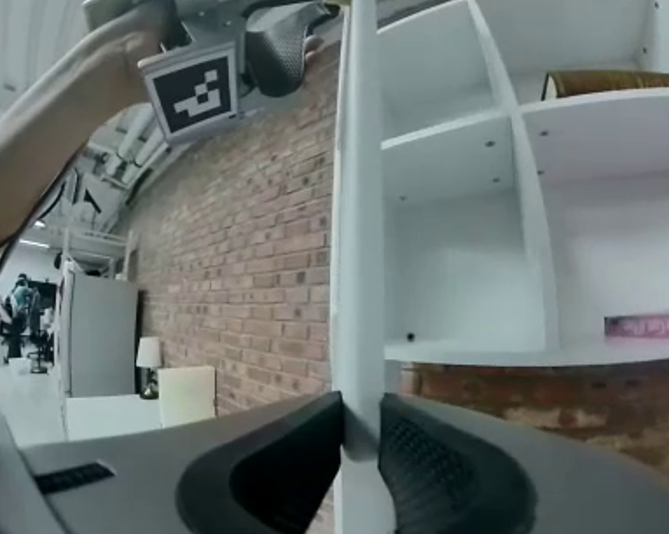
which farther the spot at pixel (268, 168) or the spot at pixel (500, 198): spot at pixel (268, 168)
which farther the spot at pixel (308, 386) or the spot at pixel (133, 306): spot at pixel (133, 306)
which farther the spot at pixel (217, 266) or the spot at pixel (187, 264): spot at pixel (187, 264)
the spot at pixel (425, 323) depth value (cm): 54.3
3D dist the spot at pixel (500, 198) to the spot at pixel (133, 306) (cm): 238.7
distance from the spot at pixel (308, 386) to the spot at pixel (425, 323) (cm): 46.3
